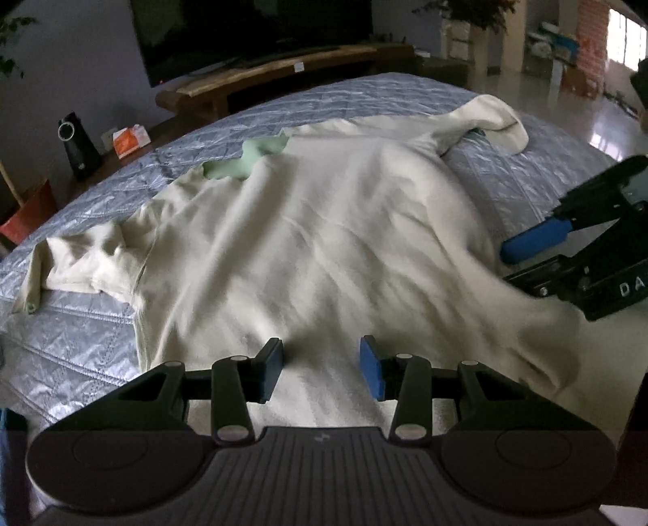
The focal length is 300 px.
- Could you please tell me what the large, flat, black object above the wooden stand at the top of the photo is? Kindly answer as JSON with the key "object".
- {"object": "television"}
- What's the z-distance of the spot at pixel (386, 262) from the camera? In mm, please. Return JSON.
- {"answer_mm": 204}
- Where along the depth axis is the silver-grey quilted bed at (100, 355), counting from the camera? In mm, please. Return JSON.
- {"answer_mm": 179}
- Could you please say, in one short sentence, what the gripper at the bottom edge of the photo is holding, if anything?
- It does not appear to be holding anything, as its jaws are open.
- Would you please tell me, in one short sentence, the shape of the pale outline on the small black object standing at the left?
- The pale outline is a round ring.
